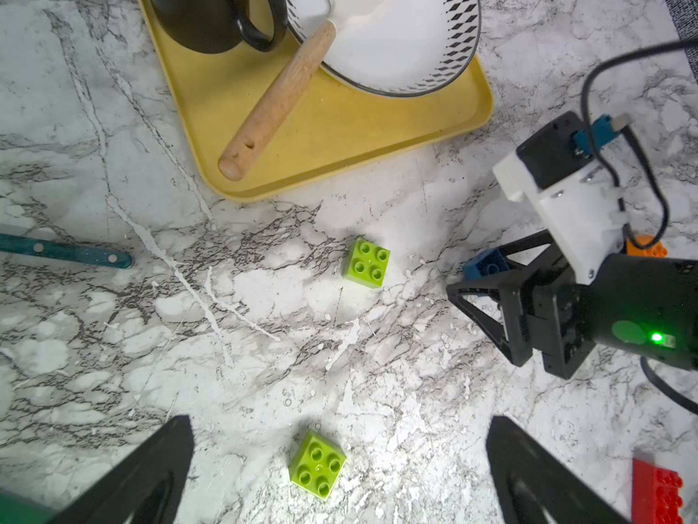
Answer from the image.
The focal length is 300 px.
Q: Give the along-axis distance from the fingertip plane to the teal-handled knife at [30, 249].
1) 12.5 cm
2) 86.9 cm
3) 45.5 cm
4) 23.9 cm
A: 1
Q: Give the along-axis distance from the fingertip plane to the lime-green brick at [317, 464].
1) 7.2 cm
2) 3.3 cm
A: 1
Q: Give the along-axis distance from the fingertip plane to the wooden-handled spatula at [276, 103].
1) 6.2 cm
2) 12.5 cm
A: 2
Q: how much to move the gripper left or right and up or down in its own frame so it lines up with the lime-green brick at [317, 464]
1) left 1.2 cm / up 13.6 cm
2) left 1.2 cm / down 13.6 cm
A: 2
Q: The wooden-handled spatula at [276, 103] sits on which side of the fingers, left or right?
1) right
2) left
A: 2
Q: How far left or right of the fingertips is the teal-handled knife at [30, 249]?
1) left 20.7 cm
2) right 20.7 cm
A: 1
